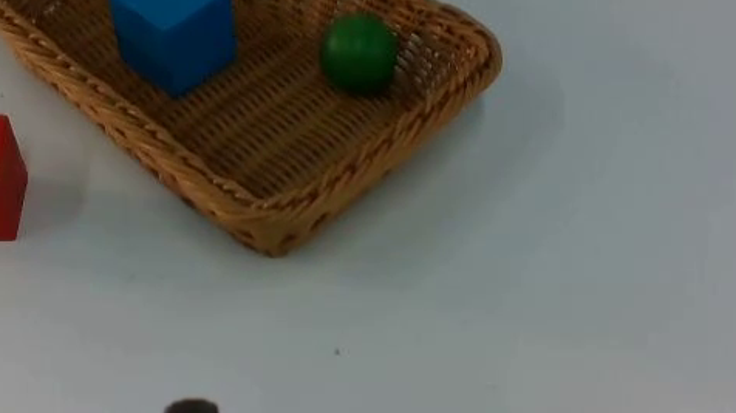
[request] Rotate the picture 270 degrees clockwise. Does the green ball at pixel (361,44) end up below or above the blue cube at pixel (172,10)?
[reply] Above
[request] Taking error as where the robot ended minus where it should be, in image x increasing rightward: if it should be at the green ball at pixel (361,44) but ended at the blue cube at pixel (172,10), is the error negative or positive?
[reply] Negative
